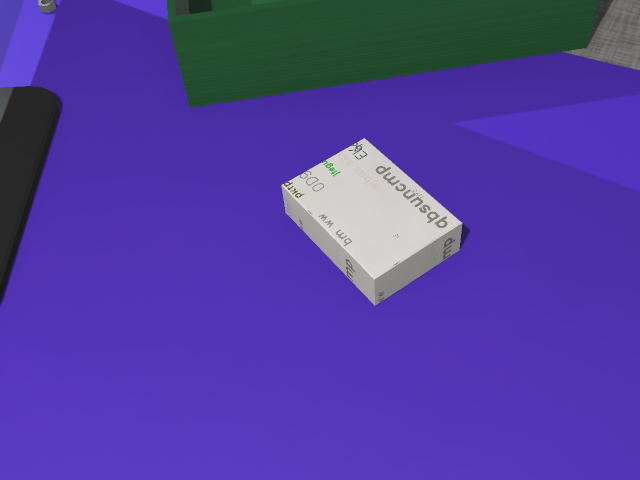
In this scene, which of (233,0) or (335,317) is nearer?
(335,317)

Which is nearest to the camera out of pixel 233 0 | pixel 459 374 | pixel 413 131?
pixel 459 374

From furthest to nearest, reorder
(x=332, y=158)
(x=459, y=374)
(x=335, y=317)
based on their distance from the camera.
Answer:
(x=332, y=158) > (x=335, y=317) > (x=459, y=374)

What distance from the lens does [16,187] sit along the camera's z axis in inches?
20.97

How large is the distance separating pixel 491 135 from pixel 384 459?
0.247m

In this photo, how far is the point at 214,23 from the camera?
534mm

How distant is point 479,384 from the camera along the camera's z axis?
1.407ft

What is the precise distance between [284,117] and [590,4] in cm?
23.2

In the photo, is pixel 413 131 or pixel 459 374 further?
pixel 413 131

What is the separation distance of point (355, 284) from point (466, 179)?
0.366 ft

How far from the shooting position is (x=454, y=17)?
1.834 feet

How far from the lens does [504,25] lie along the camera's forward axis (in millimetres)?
571

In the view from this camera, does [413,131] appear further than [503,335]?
Yes

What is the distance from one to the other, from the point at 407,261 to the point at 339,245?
0.041 metres

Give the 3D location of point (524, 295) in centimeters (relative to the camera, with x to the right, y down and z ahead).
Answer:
(11.9, 3.2, 46.3)

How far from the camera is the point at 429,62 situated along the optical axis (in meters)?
0.587

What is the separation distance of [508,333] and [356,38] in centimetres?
23.8

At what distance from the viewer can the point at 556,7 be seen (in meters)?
0.565

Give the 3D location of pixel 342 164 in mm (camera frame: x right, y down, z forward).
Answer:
(14, -47, 501)

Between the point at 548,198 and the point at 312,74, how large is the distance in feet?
0.628

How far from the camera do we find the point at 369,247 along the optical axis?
458mm

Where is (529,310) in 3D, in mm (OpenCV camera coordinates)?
(120, 40, 456)

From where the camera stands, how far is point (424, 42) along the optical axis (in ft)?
1.876
